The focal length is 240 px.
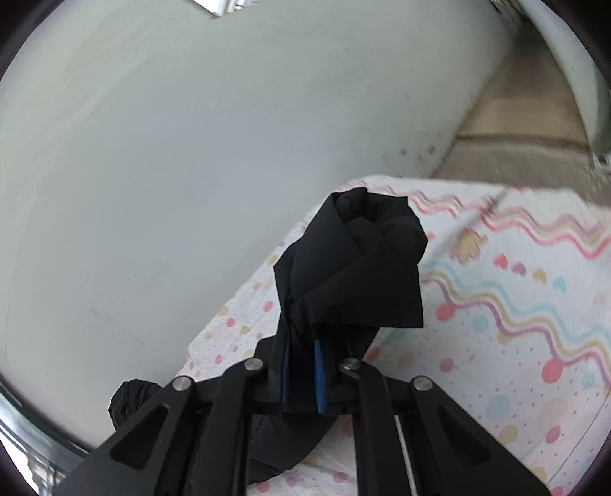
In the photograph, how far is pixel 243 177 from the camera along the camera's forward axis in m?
0.523

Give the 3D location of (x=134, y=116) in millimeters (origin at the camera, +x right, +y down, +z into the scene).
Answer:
(-405, -324, 384)

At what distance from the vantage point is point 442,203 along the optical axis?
32.7 cm

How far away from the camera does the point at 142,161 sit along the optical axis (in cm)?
41.9

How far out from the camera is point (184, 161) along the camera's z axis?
455 mm

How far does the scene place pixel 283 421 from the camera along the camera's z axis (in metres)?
0.123

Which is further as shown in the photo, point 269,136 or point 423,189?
point 269,136

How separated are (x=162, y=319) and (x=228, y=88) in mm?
603

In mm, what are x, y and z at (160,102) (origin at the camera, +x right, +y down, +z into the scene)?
(-339, -354, 397)

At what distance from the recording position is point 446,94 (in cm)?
68.8

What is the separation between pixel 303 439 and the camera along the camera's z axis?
0.406 ft

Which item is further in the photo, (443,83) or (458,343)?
(443,83)

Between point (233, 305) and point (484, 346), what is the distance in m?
0.497

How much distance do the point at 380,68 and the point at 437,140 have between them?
1.114 ft

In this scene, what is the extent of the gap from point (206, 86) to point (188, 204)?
295mm

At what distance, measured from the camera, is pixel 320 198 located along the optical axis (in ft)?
1.986

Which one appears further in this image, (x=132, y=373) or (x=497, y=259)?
(x=132, y=373)
